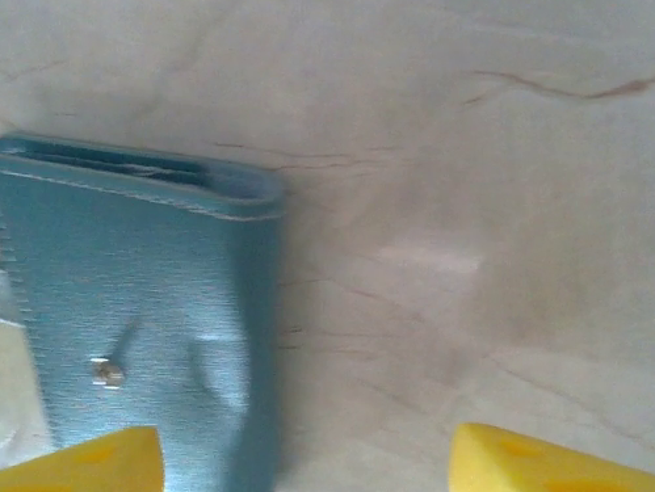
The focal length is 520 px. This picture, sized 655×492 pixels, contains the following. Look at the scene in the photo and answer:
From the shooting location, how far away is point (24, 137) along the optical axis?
11.9cm

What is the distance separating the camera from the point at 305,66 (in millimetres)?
95

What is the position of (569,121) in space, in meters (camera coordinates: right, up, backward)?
(0.039, 0.020, -0.087)

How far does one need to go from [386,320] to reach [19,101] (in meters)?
0.100

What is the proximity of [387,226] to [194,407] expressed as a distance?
0.196 ft

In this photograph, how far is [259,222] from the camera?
93mm

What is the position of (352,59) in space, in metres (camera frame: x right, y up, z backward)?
(0.004, 0.033, -0.092)

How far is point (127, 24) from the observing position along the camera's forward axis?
101 mm

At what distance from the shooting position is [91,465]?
72mm

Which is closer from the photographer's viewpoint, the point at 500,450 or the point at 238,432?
the point at 500,450

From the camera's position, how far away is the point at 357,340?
4.72 inches

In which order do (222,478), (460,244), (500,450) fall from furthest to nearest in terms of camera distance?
(222,478) > (460,244) > (500,450)

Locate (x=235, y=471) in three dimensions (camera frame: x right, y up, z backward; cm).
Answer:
(-2.2, -5.5, -12.3)

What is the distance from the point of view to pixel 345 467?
0.463 ft

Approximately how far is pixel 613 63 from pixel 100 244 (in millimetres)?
96

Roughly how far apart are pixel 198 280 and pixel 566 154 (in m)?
0.069

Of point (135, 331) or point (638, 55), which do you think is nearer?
point (638, 55)

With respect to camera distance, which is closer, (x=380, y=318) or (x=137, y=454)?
(x=137, y=454)

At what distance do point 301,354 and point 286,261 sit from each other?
26 mm

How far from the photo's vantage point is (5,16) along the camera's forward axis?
109 mm

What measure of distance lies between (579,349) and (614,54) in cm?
5.5

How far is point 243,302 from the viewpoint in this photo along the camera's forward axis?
99mm

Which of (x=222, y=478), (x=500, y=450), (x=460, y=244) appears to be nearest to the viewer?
(x=500, y=450)
